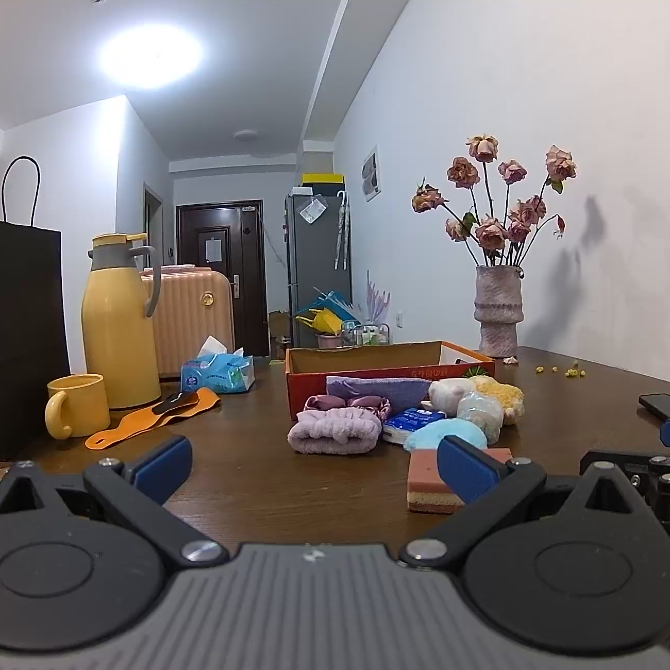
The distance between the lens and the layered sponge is 11.3 inches.
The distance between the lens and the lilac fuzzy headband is 16.1 inches.
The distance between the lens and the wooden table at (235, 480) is 14.5 inches.
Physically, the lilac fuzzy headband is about 4.0 inches in length.
